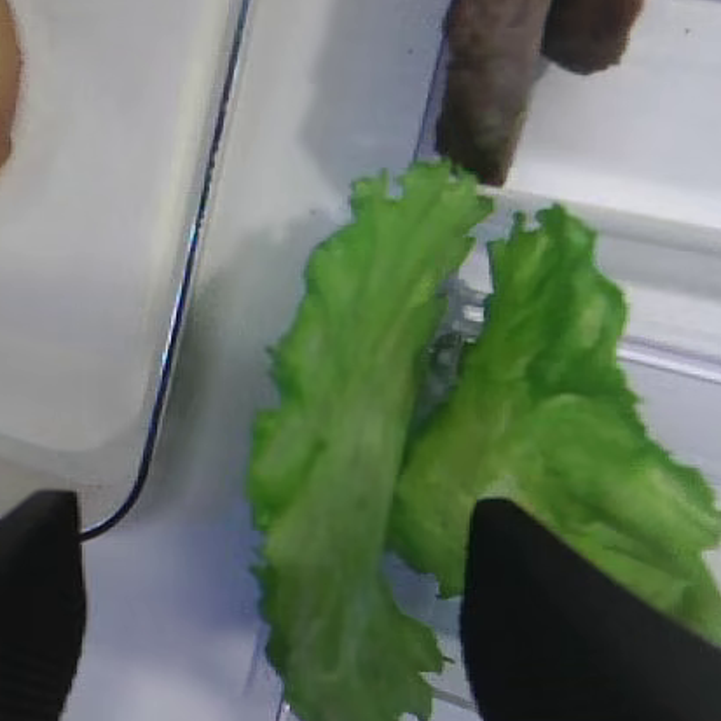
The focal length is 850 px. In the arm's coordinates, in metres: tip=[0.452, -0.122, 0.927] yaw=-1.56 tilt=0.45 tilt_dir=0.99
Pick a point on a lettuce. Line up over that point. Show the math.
Lettuce: pixel (456, 444)
Where the gripper would land: (298, 526)
Error right in the image ≈ 0.013 m
Error up in the image ≈ 0.002 m
Image right, in the arm's axes = (cos(yaw), sin(yaw)) = (cos(-1.56), sin(-1.56)) = (0.011, -1.000)
Image up, in the arm's axes = (-sin(yaw), cos(yaw)) = (1.000, 0.011)
Move = error right × image right + error up × image up = 0.013 × (0.011, -1.000) + 0.002 × (1.000, 0.011) = (0.002, -0.013) m
Goal = tip + move = (0.452, -0.122) + (0.002, -0.013) = (0.454, -0.135) m
Length of the move = √(0.002² + (-0.013)²) = 0.013 m
Already lined up (within 0.02 m)? 0.013 < 0.02, so yes
